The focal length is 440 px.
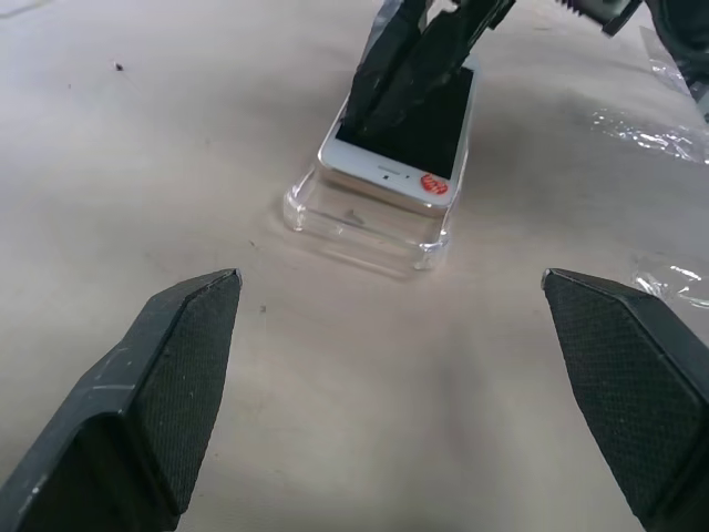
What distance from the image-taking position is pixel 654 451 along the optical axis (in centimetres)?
6.4

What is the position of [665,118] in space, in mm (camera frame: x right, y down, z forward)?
(192, -93, 266)

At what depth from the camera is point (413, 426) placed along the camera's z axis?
0.368 ft

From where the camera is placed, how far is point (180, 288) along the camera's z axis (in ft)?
0.263

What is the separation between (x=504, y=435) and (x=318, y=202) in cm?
10.2

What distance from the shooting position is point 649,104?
0.907ft

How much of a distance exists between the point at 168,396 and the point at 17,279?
0.301 feet

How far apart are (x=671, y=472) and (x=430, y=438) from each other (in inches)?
2.27

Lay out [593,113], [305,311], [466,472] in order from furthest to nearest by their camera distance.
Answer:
[593,113]
[305,311]
[466,472]

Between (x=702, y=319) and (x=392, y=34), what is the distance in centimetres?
15.1

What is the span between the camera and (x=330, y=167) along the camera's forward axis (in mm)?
168

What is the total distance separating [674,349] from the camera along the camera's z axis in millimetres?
63

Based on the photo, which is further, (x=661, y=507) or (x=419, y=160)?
(x=419, y=160)

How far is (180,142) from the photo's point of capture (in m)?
0.176

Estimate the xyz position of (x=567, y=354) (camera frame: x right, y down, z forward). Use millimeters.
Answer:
(45, 18, 91)

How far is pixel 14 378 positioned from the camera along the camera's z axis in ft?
0.344

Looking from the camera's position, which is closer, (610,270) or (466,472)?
(466,472)

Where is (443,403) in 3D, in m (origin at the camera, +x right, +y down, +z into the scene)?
(0.024, 0.037, 0.117)

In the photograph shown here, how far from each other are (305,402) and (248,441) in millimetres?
17

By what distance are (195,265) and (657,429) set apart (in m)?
0.124

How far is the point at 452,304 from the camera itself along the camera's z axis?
0.468 ft

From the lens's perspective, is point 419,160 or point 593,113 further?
point 593,113

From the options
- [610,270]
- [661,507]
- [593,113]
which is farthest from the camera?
[593,113]
